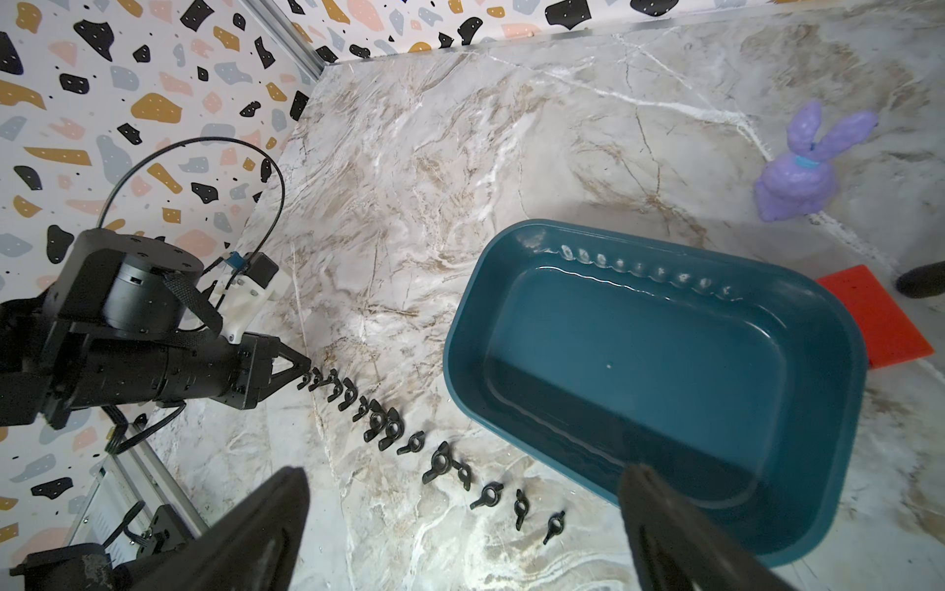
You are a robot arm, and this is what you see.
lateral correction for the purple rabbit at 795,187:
right by 22.7 centimetres
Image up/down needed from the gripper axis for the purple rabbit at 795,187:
up
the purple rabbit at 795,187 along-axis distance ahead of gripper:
17.5 centimetres
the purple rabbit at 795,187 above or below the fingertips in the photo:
above
